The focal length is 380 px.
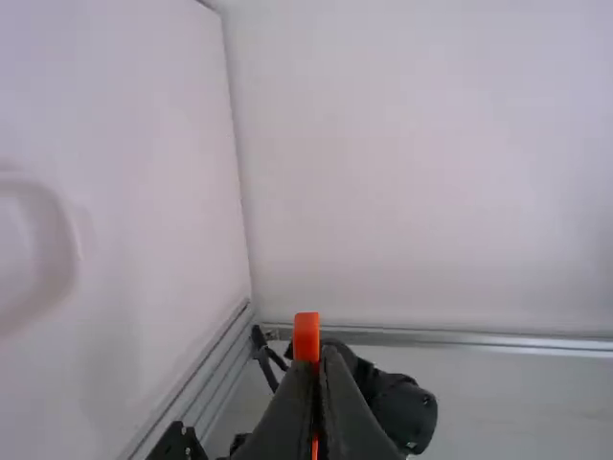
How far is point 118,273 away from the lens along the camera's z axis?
1.689ft

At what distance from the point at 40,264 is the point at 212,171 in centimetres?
44.7

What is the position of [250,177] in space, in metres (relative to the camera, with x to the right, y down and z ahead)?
(-0.164, -0.143, 0.953)

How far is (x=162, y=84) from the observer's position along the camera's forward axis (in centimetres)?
62.0

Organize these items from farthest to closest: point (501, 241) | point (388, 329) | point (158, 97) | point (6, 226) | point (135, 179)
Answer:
point (388, 329) → point (501, 241) → point (158, 97) → point (135, 179) → point (6, 226)

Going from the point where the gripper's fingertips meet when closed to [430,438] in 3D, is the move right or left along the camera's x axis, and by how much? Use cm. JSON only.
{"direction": "right", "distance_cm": 9.9}

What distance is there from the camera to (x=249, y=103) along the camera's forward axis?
2.957 ft

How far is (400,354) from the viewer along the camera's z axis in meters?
0.985

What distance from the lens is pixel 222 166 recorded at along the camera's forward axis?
850 mm

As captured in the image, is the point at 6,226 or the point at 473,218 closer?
the point at 6,226

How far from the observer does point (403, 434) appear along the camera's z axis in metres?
0.317

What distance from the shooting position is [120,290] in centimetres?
51.9

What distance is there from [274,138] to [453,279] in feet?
1.844

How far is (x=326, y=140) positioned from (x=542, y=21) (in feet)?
1.625

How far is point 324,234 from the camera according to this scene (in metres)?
0.958

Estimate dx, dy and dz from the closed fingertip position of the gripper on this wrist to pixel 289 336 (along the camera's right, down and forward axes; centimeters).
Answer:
(-6.9, 24.5, 92.0)

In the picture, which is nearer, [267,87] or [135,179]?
[135,179]

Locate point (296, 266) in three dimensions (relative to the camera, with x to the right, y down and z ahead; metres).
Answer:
(-0.049, 0.088, 1.000)

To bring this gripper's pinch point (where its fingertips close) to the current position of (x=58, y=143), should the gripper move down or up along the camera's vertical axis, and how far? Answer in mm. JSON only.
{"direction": "up", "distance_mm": 137}

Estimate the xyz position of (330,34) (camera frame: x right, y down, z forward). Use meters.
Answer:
(0.035, -0.439, 0.820)

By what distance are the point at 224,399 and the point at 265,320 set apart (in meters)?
0.302

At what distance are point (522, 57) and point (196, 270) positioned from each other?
78.9 centimetres

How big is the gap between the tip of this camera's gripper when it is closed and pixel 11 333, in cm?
38.9

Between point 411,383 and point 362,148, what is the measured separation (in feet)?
2.082

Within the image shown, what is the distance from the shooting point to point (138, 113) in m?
0.560

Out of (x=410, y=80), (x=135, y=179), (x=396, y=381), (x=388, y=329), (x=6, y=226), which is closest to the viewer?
(x=396, y=381)

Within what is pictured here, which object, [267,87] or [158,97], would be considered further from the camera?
[267,87]
